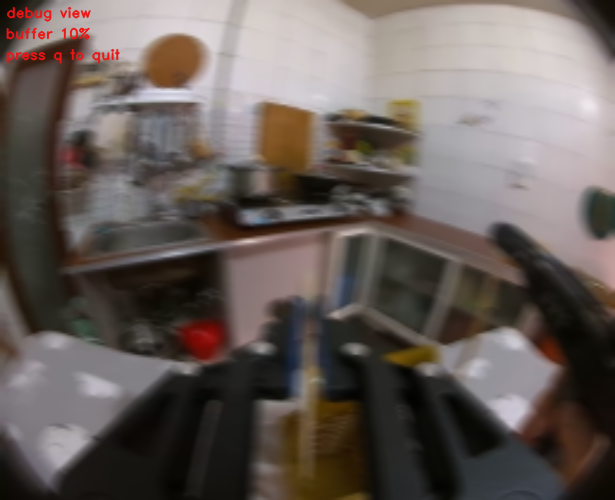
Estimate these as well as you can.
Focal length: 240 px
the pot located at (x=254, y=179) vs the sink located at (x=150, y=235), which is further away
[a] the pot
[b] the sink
[a]
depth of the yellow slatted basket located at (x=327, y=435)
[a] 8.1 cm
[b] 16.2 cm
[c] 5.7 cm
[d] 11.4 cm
[b]
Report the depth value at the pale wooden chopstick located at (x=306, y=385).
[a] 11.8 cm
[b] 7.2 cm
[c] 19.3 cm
[a]
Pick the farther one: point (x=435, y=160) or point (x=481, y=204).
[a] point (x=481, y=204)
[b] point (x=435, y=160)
[b]
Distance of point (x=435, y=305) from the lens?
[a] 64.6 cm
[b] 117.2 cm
[b]
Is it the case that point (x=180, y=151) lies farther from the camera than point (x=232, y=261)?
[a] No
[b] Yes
[b]
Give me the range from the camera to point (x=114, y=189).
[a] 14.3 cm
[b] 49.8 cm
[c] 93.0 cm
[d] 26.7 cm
[c]
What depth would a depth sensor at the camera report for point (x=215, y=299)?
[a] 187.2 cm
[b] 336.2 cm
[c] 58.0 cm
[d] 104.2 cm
[d]
